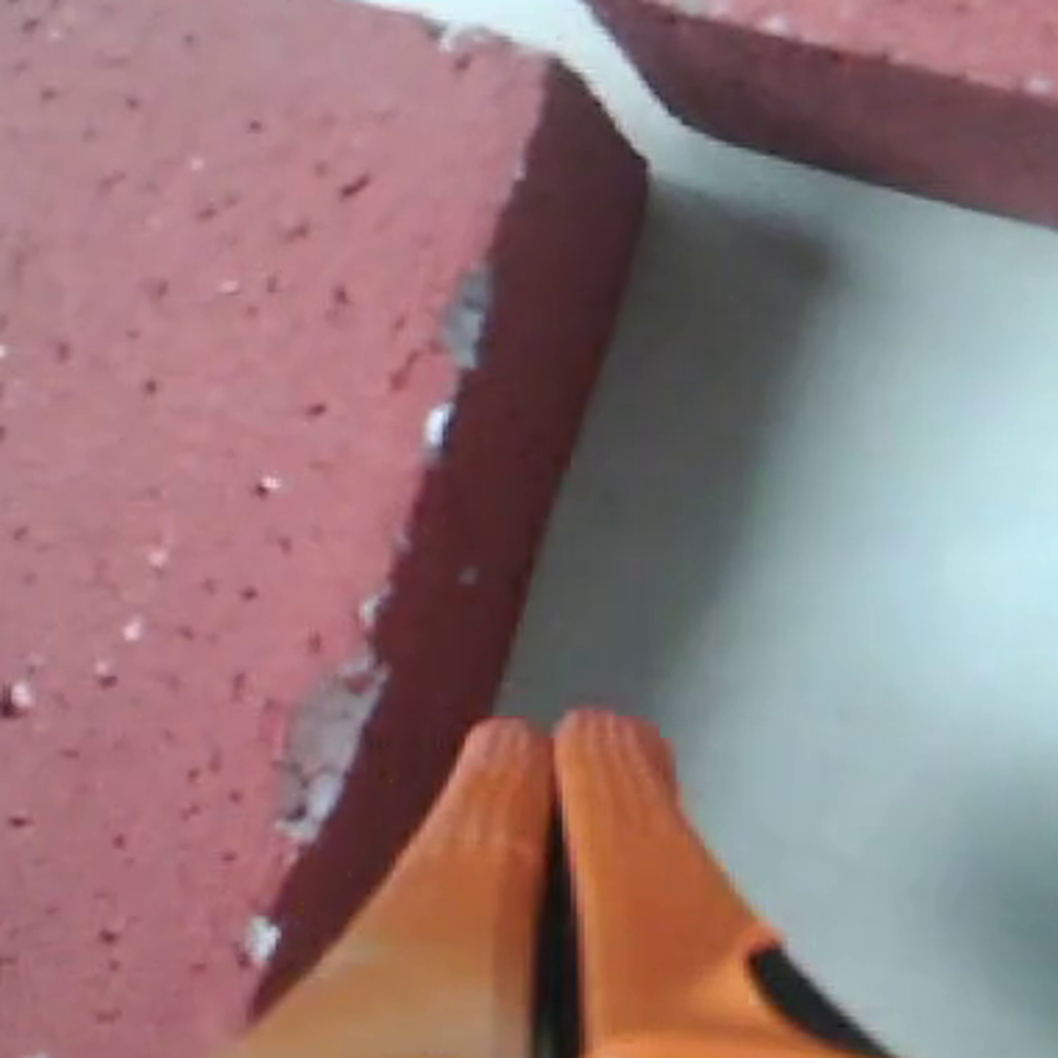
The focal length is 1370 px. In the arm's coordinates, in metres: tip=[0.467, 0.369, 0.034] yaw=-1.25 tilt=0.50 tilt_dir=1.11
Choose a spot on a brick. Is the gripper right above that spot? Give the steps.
Brick: at (146, 307)
Going straight down, the gripper lands at: (701, 717)
Offset right in the picture ≈ -0.045 m
Offset up in the picture ≈ 0.046 m
Picture right, in the arm's axes = (cos(yaw), sin(yaw)) = (cos(-1.25), sin(-1.25)) = (0.315, -0.949)
Picture up, in the arm's axes = (-sin(yaw), cos(yaw)) = (0.949, 0.315)
Move = offset right · picture right + offset up · picture up = -0.045 · (0.315, -0.949) + 0.046 · (0.949, 0.315) = (0.029, 0.057) m
Target = tip + move = (0.467, 0.369) + (0.029, 0.057) = (0.496, 0.426) m
Distance to move = √(0.029² + 0.057²) = 0.064 m
Lined up (within 0.02 m)? 0.064 ≥ 0.02, so no
